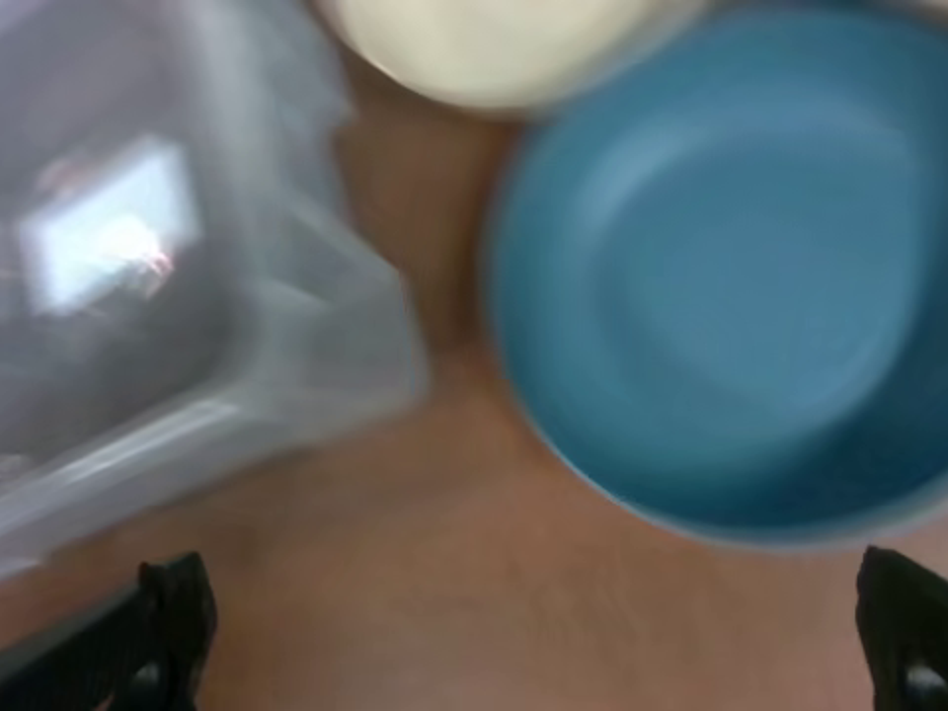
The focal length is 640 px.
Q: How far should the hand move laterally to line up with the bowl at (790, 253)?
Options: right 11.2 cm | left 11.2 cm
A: right 11.2 cm
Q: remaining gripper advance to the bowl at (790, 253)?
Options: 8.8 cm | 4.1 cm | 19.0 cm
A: 19.0 cm
